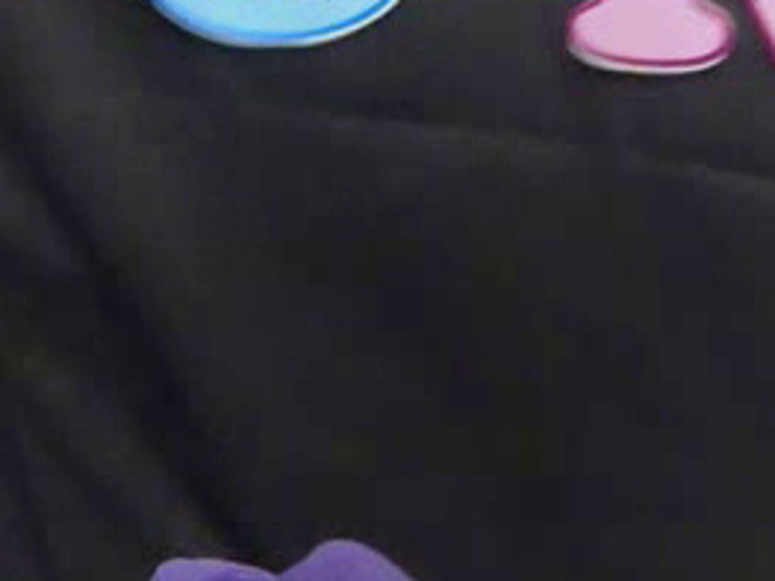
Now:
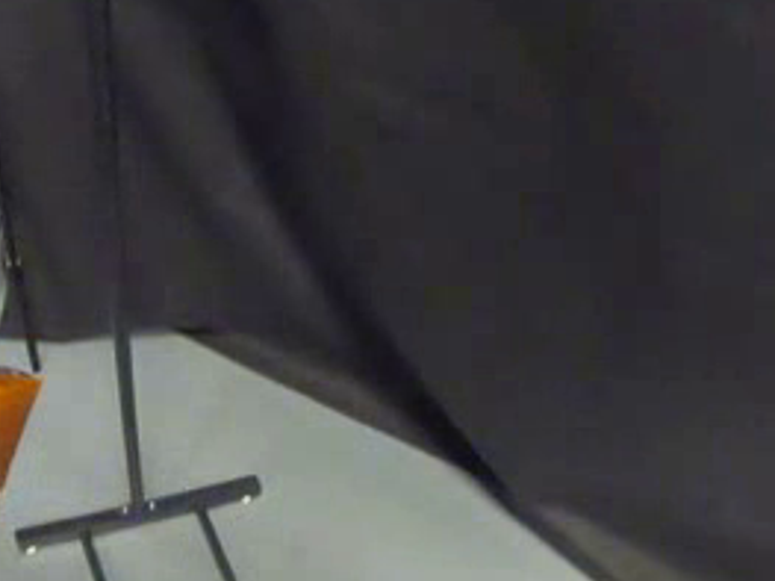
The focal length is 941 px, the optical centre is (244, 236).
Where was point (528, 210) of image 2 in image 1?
[464, 521]
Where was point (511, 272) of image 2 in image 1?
[462, 580]
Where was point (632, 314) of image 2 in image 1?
out of view
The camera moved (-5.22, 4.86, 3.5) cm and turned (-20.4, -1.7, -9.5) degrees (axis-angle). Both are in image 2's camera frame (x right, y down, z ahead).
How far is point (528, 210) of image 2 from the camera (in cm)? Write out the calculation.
Same point in image 1: (464, 521)
Lens distortion: too large to triangulate
Depth ≈ 74.5 cm
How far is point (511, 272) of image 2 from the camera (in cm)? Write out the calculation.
Same point in image 1: (462, 580)
Lens distortion: too large to triangulate
Depth ≈ 79.1 cm
